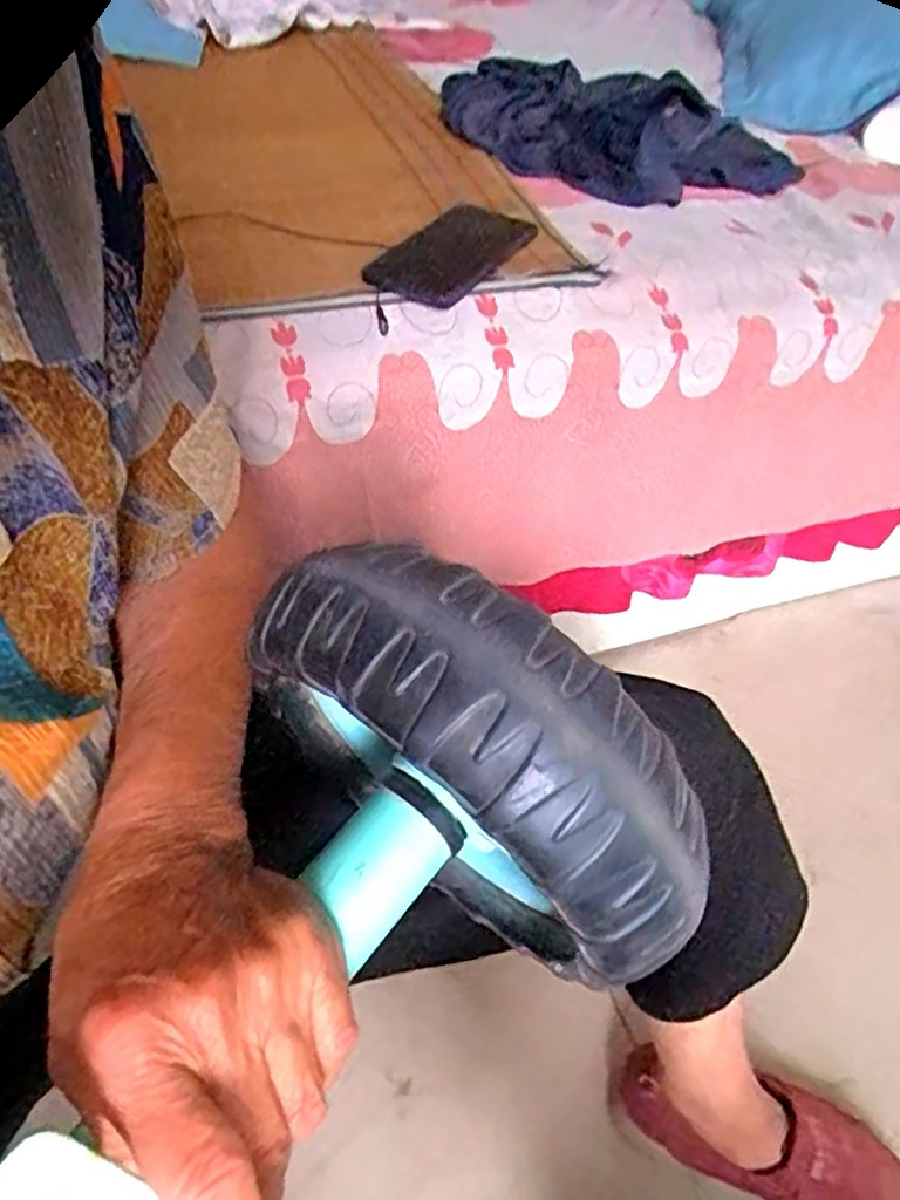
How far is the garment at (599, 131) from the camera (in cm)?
82.3
